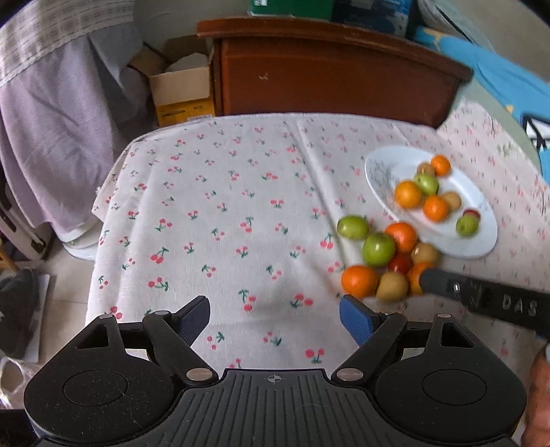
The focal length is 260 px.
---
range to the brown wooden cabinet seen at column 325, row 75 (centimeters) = 34.2
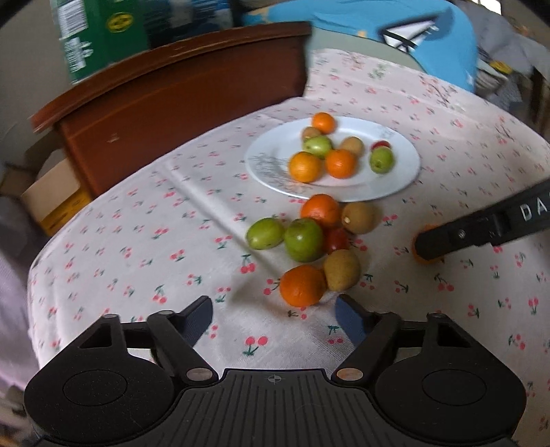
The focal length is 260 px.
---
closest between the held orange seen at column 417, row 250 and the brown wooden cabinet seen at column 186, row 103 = held orange
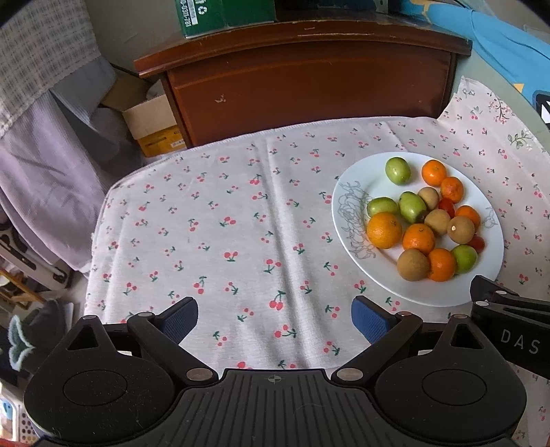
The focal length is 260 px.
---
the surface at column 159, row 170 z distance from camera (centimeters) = 34.9
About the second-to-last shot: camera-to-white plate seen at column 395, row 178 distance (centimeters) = 23.5
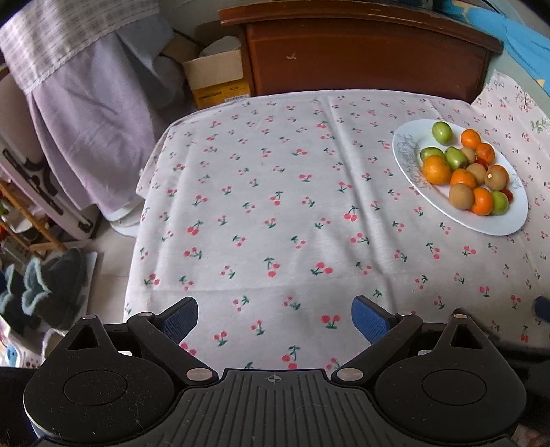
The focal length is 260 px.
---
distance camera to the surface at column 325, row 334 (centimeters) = 18.2
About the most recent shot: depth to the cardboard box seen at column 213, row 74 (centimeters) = 44.7
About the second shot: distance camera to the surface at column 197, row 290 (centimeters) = 19.0
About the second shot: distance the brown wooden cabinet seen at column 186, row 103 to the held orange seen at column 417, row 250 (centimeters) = 36.3
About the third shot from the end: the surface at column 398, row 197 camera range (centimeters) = 23.0
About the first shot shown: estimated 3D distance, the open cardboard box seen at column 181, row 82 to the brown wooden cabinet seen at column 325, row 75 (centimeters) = 28.2
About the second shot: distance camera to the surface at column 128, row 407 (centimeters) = 4.3
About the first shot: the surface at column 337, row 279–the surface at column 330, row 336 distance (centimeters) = 5.2
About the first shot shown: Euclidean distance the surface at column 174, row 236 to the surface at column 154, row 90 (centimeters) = 38.1
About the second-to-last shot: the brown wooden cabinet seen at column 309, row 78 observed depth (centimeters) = 30.4
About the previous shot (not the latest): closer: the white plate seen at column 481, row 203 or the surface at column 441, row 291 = surface at column 441, row 291
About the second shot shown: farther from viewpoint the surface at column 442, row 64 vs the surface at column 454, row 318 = surface at column 442, row 64
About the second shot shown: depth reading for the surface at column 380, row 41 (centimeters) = 29.8
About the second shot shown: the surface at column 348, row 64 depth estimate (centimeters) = 36.7
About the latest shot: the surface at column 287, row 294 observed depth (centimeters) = 20.4
